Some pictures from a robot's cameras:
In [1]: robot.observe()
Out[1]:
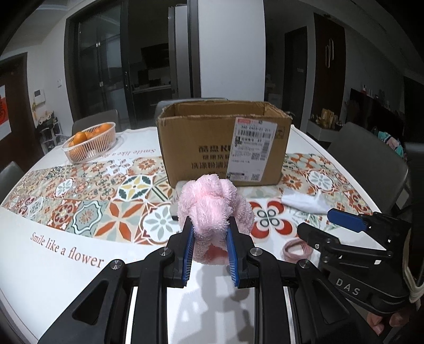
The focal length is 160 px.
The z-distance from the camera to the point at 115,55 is 1094 millimetres.
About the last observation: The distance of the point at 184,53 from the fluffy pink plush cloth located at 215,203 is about 1644 millimetres.
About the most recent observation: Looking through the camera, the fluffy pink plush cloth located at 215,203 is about 108 millimetres away.
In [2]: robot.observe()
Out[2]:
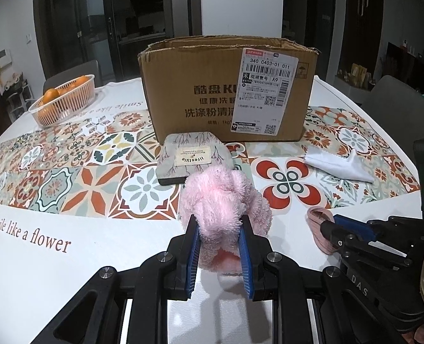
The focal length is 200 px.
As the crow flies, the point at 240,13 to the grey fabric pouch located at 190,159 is 1372 millimetres.
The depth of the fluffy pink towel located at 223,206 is 97 millimetres.
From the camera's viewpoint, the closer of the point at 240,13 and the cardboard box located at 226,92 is the cardboard box located at 226,92.
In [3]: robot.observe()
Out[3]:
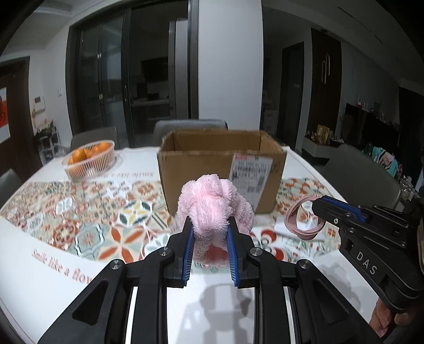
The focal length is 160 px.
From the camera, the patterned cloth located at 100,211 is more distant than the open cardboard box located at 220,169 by 64 millimetres.
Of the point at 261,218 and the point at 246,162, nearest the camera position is the point at 246,162.
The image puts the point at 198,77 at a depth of 1237 millimetres.
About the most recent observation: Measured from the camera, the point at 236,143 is 407 millimetres away.
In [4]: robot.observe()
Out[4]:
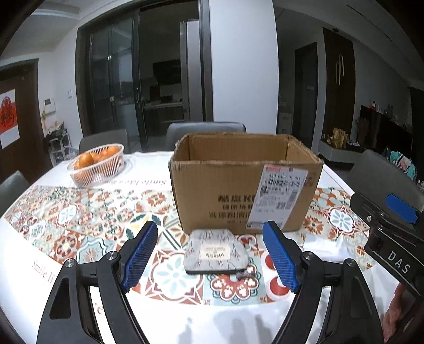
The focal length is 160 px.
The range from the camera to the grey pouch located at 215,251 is 243 millimetres.
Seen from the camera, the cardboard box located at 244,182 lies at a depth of 226 millimetres.
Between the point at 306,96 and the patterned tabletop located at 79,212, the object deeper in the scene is the point at 306,96.
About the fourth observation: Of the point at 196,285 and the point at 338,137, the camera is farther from the point at 338,137.
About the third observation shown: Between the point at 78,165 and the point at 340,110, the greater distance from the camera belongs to the point at 340,110.
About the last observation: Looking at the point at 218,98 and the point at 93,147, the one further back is the point at 218,98.
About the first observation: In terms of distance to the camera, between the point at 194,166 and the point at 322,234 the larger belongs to the point at 194,166.
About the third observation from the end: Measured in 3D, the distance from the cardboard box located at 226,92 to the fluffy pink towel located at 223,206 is 189 millimetres.
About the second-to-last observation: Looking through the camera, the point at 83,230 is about 287 millimetres away.
